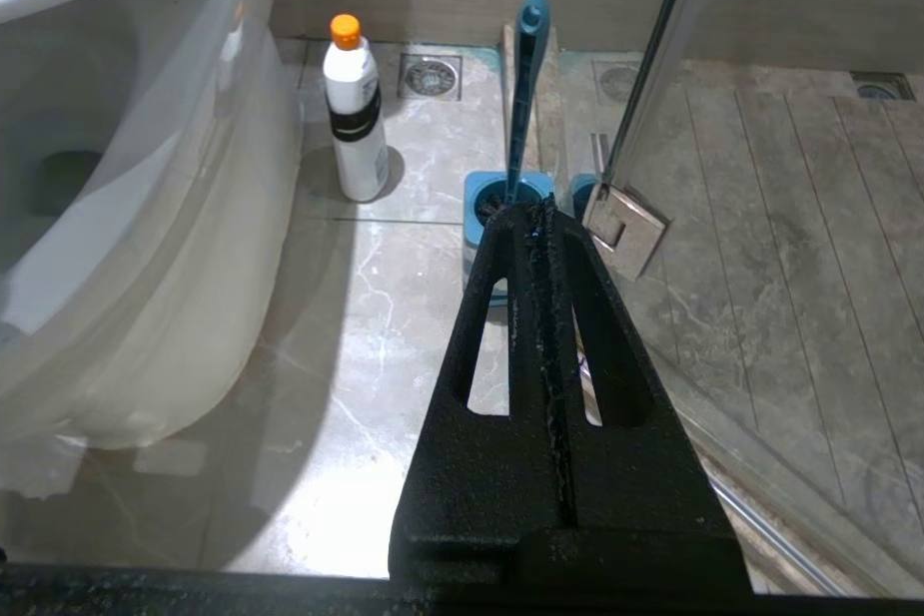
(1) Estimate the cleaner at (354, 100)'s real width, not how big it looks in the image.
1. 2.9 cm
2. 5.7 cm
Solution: 2
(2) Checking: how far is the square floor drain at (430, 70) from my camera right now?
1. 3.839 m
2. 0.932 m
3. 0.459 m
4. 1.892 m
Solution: 2
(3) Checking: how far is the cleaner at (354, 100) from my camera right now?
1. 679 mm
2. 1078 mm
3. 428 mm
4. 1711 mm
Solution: 1
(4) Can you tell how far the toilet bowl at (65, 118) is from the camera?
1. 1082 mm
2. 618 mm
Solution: 2
